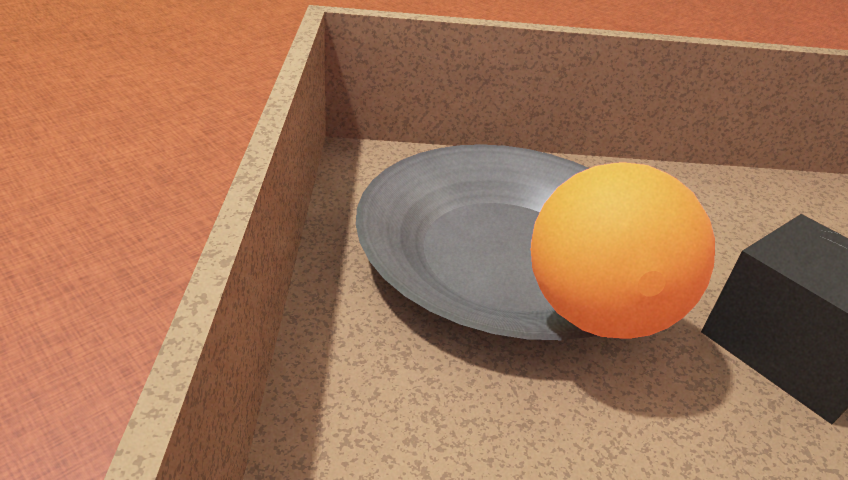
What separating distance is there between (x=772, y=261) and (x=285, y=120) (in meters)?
0.19

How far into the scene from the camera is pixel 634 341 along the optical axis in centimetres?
25.6

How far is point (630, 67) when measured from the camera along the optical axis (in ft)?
1.12

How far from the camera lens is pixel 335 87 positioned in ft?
1.14

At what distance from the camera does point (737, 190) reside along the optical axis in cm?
35.8

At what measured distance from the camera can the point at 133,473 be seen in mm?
116

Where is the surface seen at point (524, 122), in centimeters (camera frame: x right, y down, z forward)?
(5.8, -6.8, 36.2)

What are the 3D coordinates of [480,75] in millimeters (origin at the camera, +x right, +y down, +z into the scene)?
(31, -90, 344)

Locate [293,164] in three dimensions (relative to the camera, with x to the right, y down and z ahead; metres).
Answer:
(-0.053, -0.030, 0.254)

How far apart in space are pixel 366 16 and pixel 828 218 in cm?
27.1

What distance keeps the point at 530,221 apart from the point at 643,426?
117 millimetres

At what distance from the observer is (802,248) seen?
24.1cm

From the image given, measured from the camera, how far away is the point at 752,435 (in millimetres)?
224

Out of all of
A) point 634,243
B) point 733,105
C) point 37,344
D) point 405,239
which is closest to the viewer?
point 634,243

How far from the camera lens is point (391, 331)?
0.815 feet

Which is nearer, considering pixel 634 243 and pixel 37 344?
pixel 634 243

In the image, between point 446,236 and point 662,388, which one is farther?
point 446,236

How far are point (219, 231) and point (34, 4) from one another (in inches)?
17.76

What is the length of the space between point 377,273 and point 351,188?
68mm

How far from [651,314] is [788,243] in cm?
8.4

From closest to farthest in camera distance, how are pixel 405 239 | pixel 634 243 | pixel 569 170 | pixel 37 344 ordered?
1. pixel 634 243
2. pixel 37 344
3. pixel 405 239
4. pixel 569 170

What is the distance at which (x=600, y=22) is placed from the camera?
1.919 ft

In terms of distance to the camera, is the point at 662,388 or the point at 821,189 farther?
the point at 821,189
